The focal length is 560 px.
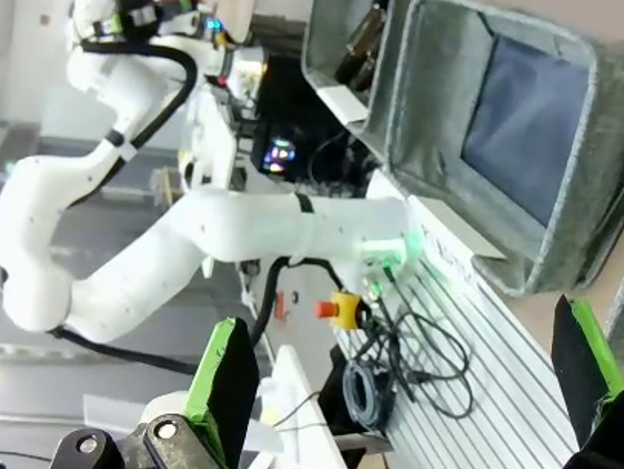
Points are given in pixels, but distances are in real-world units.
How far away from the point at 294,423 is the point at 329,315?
0.248m

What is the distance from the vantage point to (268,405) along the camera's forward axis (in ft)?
4.262

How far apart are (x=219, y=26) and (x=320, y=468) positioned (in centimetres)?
164.1

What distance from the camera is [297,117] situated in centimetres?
229.4

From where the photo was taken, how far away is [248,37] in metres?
1.891

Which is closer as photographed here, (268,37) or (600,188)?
(600,188)

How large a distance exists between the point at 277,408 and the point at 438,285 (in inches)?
21.48

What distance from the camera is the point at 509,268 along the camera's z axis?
0.500 metres

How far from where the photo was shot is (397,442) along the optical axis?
102.5 cm

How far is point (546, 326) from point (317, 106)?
179.2 centimetres

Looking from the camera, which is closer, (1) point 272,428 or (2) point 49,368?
(1) point 272,428

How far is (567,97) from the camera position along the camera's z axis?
48.5 centimetres

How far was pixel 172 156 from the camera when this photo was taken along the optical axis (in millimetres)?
5580

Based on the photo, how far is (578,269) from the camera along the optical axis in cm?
45.1

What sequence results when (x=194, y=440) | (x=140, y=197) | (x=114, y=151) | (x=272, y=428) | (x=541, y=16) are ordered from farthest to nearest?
(x=140, y=197), (x=272, y=428), (x=114, y=151), (x=541, y=16), (x=194, y=440)

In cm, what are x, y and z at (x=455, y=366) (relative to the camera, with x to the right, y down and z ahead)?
(22.7, 21.6, 86.8)

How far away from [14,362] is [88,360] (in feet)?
1.700

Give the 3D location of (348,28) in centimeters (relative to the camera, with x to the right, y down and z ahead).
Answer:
(5.5, -34.0, 88.6)

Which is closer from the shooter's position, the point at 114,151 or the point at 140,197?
the point at 114,151

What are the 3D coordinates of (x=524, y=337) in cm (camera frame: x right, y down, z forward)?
(28.9, 14.6, 72.6)

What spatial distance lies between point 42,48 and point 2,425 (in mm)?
3907

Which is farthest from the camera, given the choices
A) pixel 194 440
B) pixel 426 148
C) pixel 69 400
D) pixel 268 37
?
pixel 69 400

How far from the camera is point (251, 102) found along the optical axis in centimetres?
202.7
